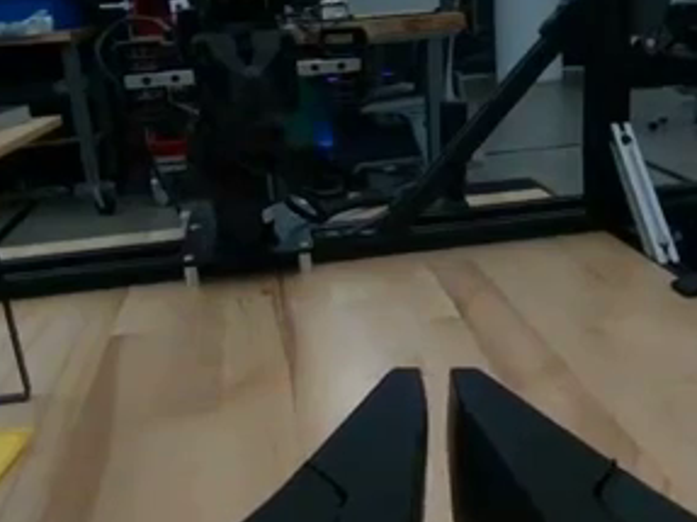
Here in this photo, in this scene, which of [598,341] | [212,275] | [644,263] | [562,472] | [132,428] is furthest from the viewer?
[212,275]

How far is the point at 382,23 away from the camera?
251.3 centimetres

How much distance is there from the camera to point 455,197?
862 millimetres

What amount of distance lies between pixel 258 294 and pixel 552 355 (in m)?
0.279

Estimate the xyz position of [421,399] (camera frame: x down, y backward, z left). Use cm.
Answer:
(1.6, -9.1, -0.9)

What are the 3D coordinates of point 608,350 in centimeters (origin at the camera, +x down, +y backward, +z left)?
(6.4, -55.0, -18.5)

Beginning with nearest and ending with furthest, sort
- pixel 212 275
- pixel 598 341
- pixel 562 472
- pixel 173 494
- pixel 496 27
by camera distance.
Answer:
pixel 562 472, pixel 173 494, pixel 598 341, pixel 212 275, pixel 496 27

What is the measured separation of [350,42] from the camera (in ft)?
2.009

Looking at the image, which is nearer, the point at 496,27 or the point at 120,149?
the point at 120,149

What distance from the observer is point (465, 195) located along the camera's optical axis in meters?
0.937

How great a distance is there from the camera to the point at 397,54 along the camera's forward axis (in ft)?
9.877

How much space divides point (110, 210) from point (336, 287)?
346.6 cm

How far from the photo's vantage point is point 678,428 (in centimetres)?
44.9

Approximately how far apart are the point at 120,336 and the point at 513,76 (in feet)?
1.430

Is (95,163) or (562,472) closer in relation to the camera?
(562,472)

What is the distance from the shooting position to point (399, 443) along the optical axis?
3.11 inches

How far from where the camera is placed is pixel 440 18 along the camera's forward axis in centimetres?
251.3

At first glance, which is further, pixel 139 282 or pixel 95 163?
pixel 95 163

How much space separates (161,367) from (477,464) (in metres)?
0.524

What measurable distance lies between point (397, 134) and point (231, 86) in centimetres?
254.2

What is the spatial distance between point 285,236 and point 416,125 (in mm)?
2246

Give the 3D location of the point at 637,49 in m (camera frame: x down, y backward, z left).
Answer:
(-0.211, -0.776, -0.289)

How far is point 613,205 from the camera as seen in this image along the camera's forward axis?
78.4 centimetres
